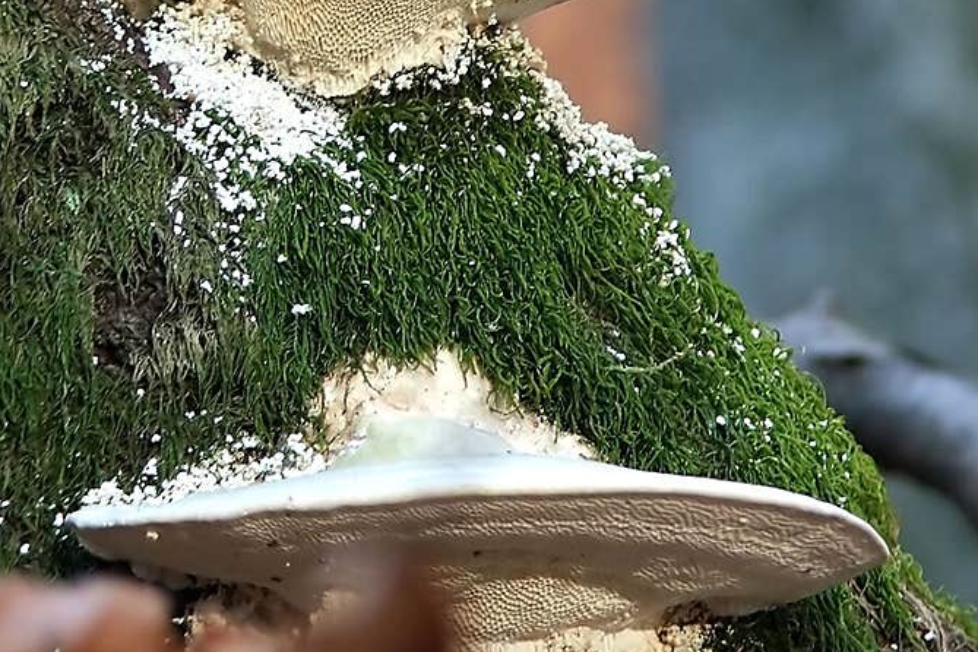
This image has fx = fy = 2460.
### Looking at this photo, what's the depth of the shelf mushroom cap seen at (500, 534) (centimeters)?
~41.2 cm.

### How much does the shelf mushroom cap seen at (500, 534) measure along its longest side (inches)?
~5.5 in.

